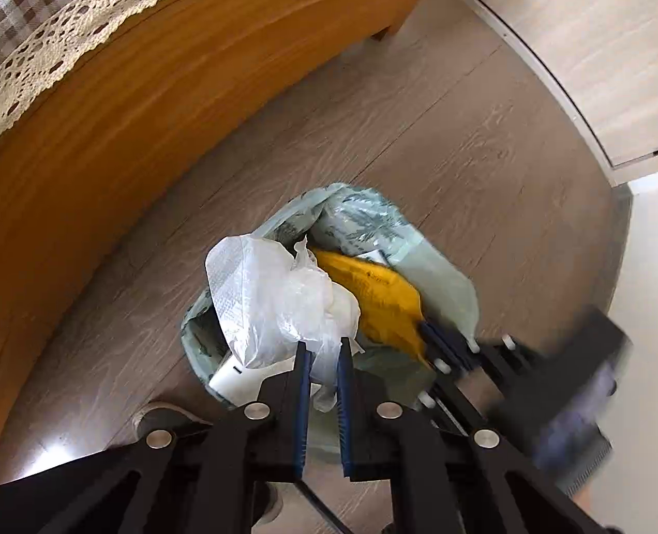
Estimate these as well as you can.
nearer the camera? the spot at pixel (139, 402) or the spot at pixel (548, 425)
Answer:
The spot at pixel (548, 425).
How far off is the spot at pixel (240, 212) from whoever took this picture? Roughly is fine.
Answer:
48 centimetres.
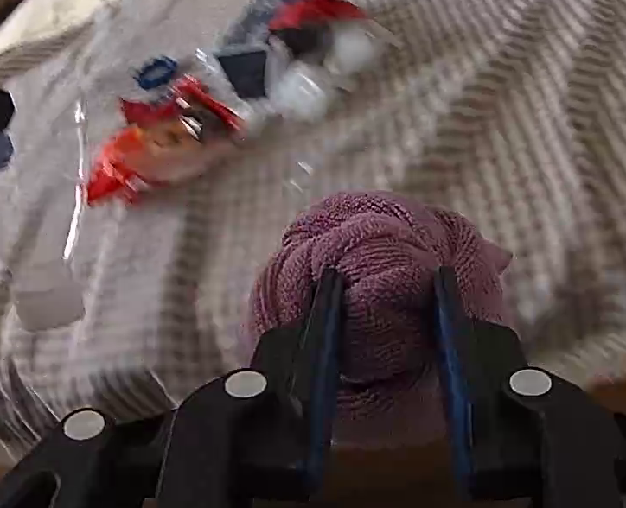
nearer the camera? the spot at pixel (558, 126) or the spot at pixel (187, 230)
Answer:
The spot at pixel (558, 126).
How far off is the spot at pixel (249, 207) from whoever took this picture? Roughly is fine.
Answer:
40 centimetres.
